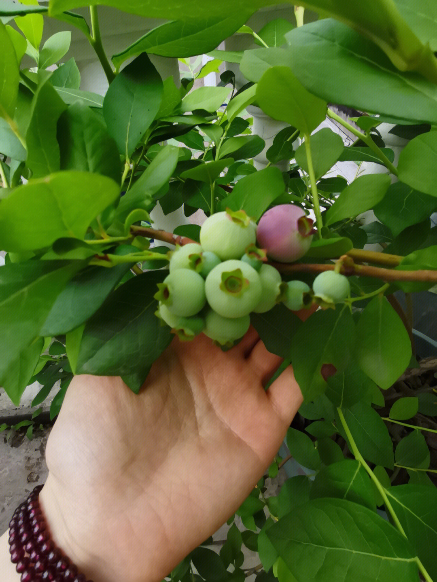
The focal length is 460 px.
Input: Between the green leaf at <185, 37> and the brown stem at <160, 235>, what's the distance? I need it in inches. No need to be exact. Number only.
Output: 2
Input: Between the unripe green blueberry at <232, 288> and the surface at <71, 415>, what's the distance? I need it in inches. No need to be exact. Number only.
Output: 5
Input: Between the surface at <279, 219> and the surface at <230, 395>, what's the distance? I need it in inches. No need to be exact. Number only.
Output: 5
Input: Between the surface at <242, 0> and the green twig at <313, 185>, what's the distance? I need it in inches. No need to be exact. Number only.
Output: 3
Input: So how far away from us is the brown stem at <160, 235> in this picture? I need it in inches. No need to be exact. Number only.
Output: 5
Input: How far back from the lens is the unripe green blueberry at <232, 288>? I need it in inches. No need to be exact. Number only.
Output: 4
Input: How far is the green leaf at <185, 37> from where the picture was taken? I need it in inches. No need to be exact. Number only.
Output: 5
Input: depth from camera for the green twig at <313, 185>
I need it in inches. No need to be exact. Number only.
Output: 6
